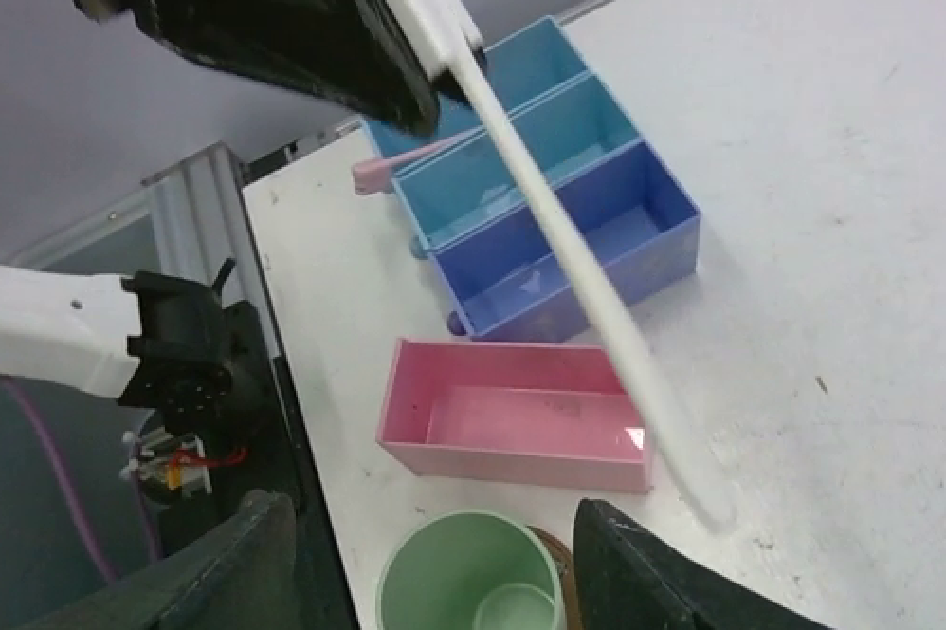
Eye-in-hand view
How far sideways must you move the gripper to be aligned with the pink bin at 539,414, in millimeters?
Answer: right: 69
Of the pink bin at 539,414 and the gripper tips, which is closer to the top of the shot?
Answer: the pink bin at 539,414
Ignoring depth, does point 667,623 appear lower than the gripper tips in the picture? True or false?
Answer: true
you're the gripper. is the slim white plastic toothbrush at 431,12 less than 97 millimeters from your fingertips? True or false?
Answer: false
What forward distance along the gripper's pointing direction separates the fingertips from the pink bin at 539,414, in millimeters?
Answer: 263
